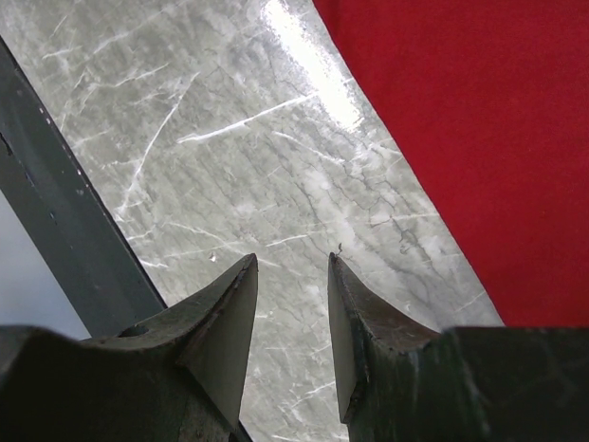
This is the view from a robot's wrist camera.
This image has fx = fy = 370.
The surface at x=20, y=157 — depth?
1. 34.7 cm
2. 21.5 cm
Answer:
1.
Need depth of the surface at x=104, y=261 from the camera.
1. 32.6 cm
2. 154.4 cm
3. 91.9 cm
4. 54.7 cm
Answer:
1.
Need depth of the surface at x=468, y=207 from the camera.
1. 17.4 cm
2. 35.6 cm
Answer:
1.
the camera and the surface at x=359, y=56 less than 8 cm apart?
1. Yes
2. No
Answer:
2.
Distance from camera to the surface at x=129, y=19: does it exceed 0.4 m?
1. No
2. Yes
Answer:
1.
